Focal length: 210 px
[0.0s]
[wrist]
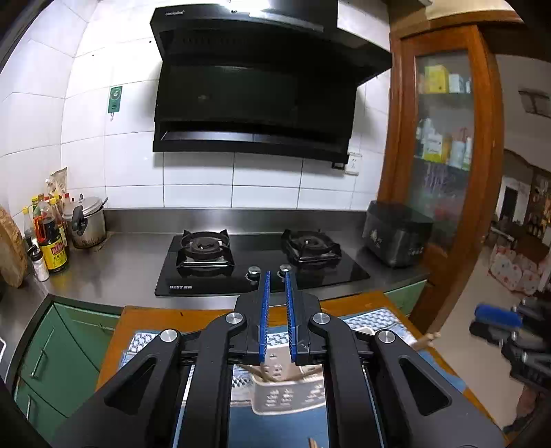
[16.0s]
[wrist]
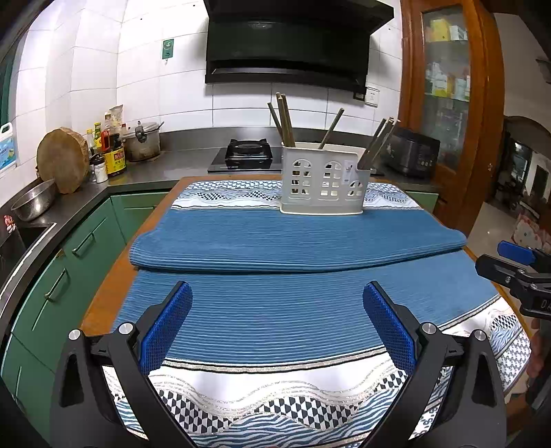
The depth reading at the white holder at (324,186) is 420 millimetres.
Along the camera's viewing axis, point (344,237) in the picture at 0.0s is 1074 millimetres out.
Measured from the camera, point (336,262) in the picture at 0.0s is 830 millimetres away.
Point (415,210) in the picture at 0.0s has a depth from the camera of 982 millimetres.
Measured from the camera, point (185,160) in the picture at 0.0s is 853 millimetres away.
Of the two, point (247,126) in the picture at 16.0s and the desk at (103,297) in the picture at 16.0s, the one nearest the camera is the desk at (103,297) in the picture at 16.0s.
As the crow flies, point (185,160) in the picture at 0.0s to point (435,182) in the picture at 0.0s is 1208 millimetres.
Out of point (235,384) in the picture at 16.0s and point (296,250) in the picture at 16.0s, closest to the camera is point (235,384) in the picture at 16.0s.
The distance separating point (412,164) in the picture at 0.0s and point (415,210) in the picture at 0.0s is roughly 255 millimetres.
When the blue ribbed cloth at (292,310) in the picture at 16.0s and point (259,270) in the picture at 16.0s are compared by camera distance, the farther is point (259,270) in the picture at 16.0s.
